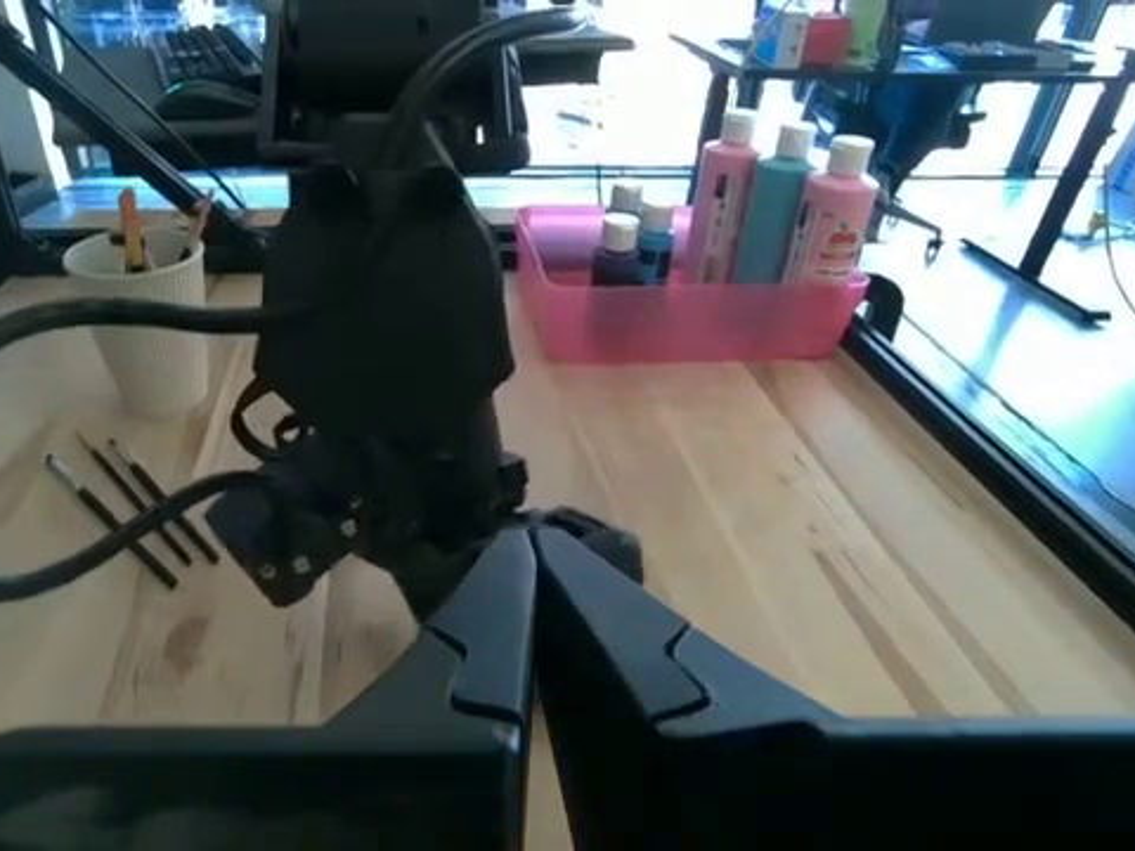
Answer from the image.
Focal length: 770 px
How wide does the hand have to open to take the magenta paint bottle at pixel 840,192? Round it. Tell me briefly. Best guess: 2 in.
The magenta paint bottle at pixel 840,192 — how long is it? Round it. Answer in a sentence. That's around 4 in.
